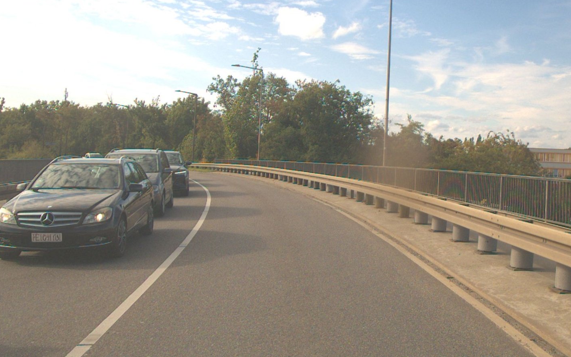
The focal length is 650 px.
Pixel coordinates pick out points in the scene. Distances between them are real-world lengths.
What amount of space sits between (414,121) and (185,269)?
65.2 m

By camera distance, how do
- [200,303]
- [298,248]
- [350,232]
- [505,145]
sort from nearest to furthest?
[200,303]
[298,248]
[350,232]
[505,145]

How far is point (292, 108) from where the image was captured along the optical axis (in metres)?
56.9

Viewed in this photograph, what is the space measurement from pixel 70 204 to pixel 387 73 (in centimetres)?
2086

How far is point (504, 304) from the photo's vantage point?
21.1 ft

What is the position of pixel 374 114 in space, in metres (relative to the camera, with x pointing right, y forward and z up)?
(8.17, 58.82, 5.55)

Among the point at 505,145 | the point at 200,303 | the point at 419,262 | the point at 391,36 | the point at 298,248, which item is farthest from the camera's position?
the point at 505,145

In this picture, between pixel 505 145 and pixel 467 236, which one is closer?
pixel 467 236

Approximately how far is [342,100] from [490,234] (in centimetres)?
5090

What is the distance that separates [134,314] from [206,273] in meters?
2.18

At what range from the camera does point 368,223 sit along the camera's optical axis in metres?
14.3

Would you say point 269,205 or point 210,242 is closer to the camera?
point 210,242

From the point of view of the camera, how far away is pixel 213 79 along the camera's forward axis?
68707mm

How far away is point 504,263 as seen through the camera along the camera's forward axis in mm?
8522

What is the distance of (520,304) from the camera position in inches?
251

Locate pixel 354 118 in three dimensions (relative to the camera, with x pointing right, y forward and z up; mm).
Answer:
(6149, 57683, 5077)

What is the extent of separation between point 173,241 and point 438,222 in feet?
15.9

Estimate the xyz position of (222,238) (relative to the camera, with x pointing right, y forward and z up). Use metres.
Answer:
(-1.14, 11.90, -1.04)

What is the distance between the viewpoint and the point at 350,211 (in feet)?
56.6

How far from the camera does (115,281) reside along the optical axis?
8028 millimetres

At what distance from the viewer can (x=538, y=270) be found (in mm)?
8012

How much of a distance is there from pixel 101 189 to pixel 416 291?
5.60 meters

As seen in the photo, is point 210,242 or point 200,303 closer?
point 200,303
